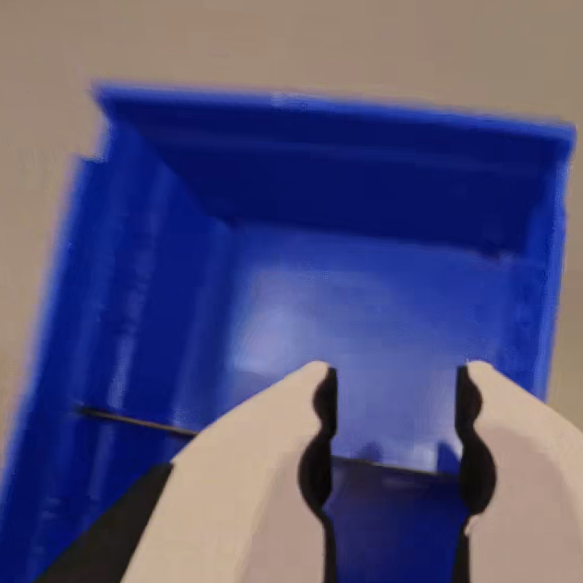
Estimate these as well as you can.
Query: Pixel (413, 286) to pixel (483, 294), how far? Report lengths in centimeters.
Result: 4.1
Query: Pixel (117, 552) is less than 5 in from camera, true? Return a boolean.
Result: True
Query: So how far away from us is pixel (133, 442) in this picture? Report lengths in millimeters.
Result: 309
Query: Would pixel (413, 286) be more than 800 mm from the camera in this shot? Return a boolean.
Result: False
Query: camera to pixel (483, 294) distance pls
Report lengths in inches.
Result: 12.3
